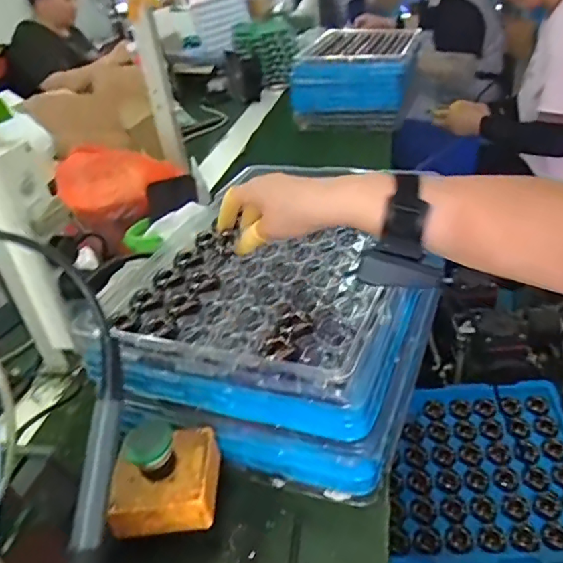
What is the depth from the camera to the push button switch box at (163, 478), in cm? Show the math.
Edges: (159, 419), (159, 535)
Actual span across the line of sight ≈ 9.3 cm
Apparent span = 535 − 419 = 116 px
Focal length ≈ 530 px
Distance = focal length × actual span / apparent span = 530 × 9.3 / 116 = 42.5 cm
